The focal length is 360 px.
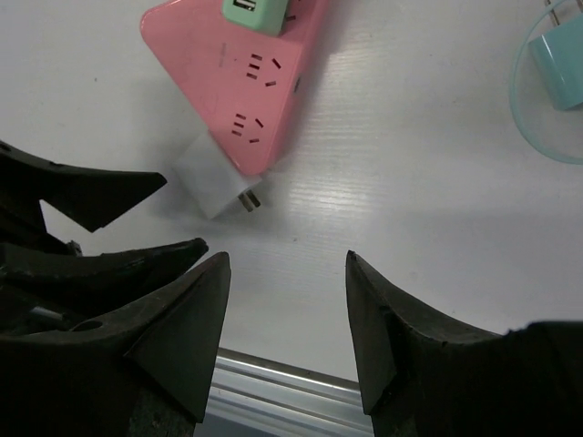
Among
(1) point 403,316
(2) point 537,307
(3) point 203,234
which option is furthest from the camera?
(3) point 203,234

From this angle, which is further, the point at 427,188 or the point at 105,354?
the point at 427,188

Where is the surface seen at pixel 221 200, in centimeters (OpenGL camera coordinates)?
(-6.3, 1.3, -29.2)

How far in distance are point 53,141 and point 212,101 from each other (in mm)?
250

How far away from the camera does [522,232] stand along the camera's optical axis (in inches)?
9.61

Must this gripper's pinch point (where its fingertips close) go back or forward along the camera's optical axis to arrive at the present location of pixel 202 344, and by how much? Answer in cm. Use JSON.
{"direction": "back", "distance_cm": 3.9}

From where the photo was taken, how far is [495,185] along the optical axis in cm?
24.2

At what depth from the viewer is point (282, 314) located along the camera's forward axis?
0.345 m

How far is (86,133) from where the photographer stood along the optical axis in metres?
0.371

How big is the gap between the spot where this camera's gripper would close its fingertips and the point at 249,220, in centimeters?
18.2

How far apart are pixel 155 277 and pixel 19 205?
0.335 feet

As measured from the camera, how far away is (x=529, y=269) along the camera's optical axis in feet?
0.819

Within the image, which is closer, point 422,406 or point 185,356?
point 422,406

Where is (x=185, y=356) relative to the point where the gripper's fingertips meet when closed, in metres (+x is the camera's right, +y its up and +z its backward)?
(-0.025, -0.019, 0.054)

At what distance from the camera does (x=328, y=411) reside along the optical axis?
1.179 feet

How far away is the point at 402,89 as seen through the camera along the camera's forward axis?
24.6cm

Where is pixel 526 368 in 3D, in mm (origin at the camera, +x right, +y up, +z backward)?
(22, -15, -34)

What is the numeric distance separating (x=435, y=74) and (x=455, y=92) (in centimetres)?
1.8

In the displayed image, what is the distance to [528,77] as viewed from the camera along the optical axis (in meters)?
0.217

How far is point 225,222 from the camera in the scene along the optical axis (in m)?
0.337

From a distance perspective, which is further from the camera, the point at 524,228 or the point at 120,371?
the point at 524,228

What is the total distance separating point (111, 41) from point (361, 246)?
0.952 ft

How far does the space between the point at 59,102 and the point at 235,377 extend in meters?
0.350

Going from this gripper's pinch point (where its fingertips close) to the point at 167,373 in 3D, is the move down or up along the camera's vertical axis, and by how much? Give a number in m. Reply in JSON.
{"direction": "down", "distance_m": 0.018}

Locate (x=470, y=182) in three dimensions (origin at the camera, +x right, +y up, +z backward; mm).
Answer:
(119, 24, -247)

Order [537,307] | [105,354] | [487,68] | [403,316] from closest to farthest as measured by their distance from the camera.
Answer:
[105,354]
[403,316]
[487,68]
[537,307]
